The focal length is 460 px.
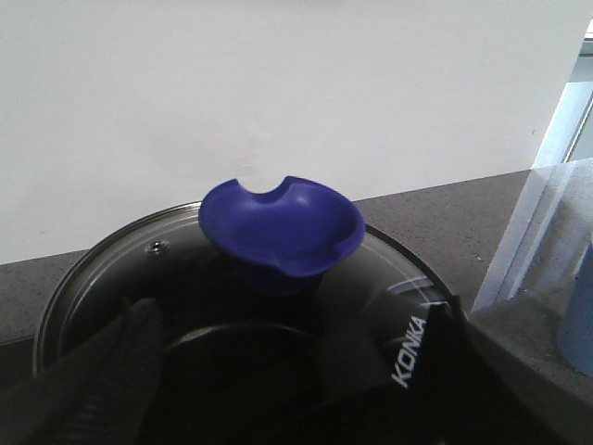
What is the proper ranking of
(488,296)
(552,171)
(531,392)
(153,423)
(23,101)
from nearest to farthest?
(531,392) → (153,423) → (23,101) → (488,296) → (552,171)

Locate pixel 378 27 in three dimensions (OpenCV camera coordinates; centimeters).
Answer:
(8.3, -17.9, 46.6)

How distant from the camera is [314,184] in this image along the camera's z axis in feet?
0.62

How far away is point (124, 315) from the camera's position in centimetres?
9.9

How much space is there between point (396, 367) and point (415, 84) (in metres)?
0.42

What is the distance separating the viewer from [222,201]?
0.17 metres

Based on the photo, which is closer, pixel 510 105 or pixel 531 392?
pixel 531 392

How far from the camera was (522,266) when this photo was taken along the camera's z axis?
493 millimetres

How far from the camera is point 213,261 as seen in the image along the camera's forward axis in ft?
0.68

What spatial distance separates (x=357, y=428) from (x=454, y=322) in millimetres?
72

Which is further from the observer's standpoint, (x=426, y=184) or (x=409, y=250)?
(x=426, y=184)

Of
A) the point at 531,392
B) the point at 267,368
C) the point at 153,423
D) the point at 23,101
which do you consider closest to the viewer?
the point at 531,392

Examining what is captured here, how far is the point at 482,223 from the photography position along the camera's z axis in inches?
21.66

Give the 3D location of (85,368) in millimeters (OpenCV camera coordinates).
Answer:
(-36, 28, 79)

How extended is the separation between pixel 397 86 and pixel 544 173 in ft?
1.07

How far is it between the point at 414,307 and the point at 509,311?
0.29 meters

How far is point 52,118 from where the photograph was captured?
36.1 cm

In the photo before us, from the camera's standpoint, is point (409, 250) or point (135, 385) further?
point (409, 250)

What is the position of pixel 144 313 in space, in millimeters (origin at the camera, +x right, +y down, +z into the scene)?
(-32, 23, 98)

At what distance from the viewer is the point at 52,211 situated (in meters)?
0.40

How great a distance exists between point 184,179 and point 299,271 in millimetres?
319

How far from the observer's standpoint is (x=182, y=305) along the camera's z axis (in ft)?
0.62

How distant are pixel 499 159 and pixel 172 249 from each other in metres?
0.59
